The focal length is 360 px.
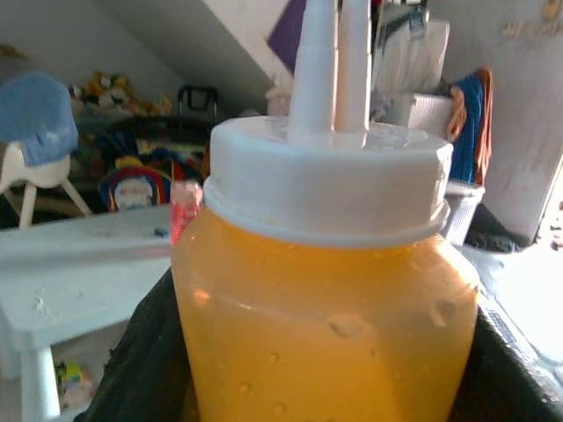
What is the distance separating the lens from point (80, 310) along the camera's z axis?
2.334 feet

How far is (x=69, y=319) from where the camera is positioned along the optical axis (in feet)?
2.248

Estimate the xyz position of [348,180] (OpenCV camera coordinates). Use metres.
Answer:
(0.012, -0.005, 0.062)

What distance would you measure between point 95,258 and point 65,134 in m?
0.579

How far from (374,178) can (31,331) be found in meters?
0.788

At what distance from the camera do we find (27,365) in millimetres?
673

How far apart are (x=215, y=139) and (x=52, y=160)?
136.3 centimetres

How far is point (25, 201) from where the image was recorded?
113.0cm

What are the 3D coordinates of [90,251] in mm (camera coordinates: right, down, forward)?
(-489, 112, 914)

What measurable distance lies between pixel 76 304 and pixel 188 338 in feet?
2.610

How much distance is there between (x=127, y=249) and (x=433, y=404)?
988 millimetres

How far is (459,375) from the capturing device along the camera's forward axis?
0.201ft

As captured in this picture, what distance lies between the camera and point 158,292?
0.226 ft

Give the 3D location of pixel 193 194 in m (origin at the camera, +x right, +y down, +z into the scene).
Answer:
(-0.226, -0.034, 0.917)

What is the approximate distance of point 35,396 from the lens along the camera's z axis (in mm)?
681

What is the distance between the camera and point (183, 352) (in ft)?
0.199

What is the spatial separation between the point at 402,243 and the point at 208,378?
4.1 cm

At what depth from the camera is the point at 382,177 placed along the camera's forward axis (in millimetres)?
62
